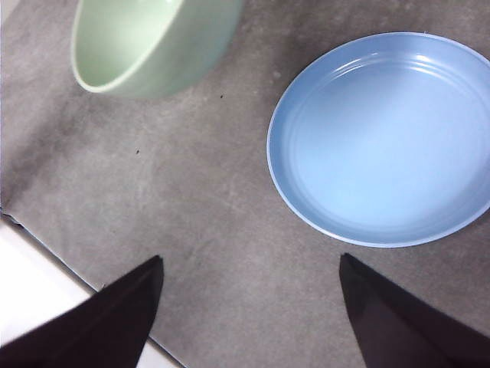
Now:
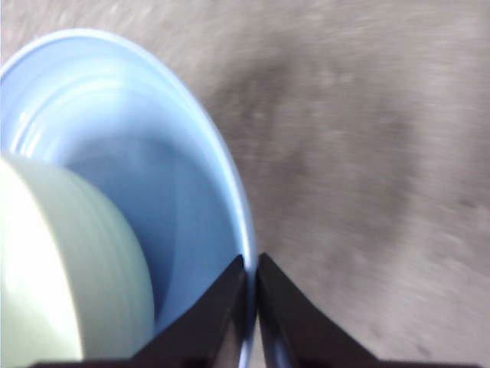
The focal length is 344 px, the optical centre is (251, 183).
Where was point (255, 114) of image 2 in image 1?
[335, 17]
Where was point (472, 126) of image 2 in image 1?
[474, 45]
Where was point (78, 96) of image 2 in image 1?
out of view
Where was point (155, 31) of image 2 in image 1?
out of view
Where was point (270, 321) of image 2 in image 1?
on the gripper
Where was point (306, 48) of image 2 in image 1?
out of view
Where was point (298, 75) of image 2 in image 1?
out of view
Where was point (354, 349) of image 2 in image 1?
on the gripper
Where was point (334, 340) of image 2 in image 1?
on the gripper
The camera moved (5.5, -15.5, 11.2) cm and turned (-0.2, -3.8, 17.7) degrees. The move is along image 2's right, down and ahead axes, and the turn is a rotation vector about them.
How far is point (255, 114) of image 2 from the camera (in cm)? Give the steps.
In image 1: (335, 17)
Lens distortion: small
Without the rotation = (335, 17) rotated by (0.2, 3.8, -17.7) degrees = (303, -8)
Parallax in y = -8 − 114 = -122 px
Pixels from centre = -8 − 183 = -191 px
Depth = (focal length × move down − pixels from centre × move ahead) / parallax = (344 × (-15.5) − (-191) × 11.2) / (-122) = (-5332 − (-2139.2)) / (-122) = -3192.8 / (-122) = 26.2 cm
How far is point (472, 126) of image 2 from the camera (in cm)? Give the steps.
In image 1: (474, 45)
Lens distortion: small
Without the rotation = (474, 45) rotated by (0.2, 3.8, -17.7) degrees = (452, -30)
Parallax in y = -30 − 126 = -156 px
Pixels from centre = -30 − 183 = -213 px
Depth = (focal length × move down − pixels from centre × move ahead) / parallax = (344 × (-15.5) − (-213) × 11.2) / (-156) = (-5332 − (-2385.6)) / (-156) = -2946.4 / (-156) = 18.9 cm
